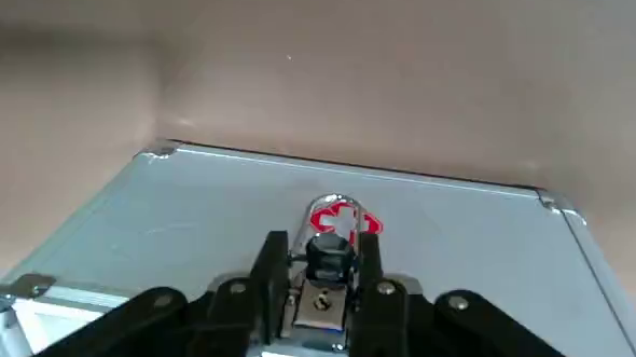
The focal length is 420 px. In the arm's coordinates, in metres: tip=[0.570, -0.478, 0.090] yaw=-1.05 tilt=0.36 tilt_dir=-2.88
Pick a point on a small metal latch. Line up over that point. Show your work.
Small metal latch: at (321, 305)
Spot straight below the gripper: (324, 254)
Error right in the picture ~ 0.003 m
Error up in the picture ~ 0.001 m
Picture right, in the arm's axes = (cos(yaw), sin(yaw)) = (cos(-1.05), sin(-1.05)) = (0.498, -0.867)
Picture up, in the arm's axes = (-sin(yaw), cos(yaw)) = (0.867, 0.498)
Move = error right * picture right + error up * picture up = 0.003 * (0.498, -0.867) + 0.001 * (0.867, 0.498) = (0.002, -0.002) m
Goal = tip + move = (0.570, -0.478) + (0.002, -0.002) = (0.572, -0.480) m
Length of the move = sqrt(0.002**2 + (-0.002)**2) = 0.003 m
Lined up before moving (within 0.02 m)? 0.003 < 0.02, so yes
